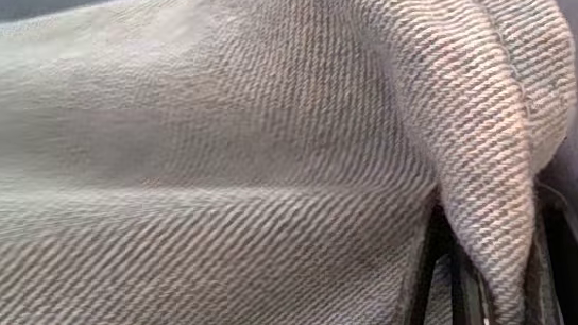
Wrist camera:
1. camera to pixel (221, 318) distance pls
In cm, please.
15.4
2. Quick check: how far is pixel (78, 207) from pixel (10, 100), in cm?
4.0
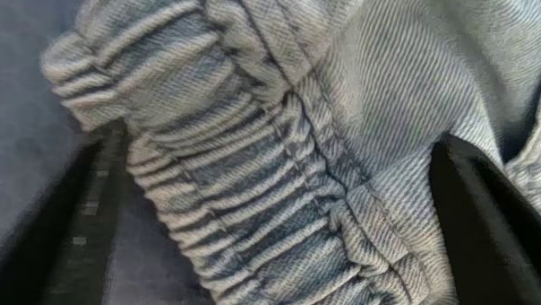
3. camera to pixel (273, 78) distance pls
In cm, please.
12.5
4. Quick check: how far is pixel (40, 81) from pixel (380, 248), in cm?
9.0
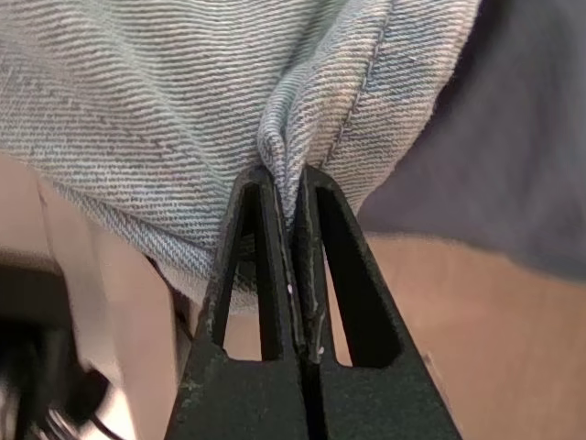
5. camera to pixel (243, 152) distance pls
In cm, please.
13.3
6. Quick check: how far is pixel (580, 126) from pixel (310, 177), in cm?
12.8
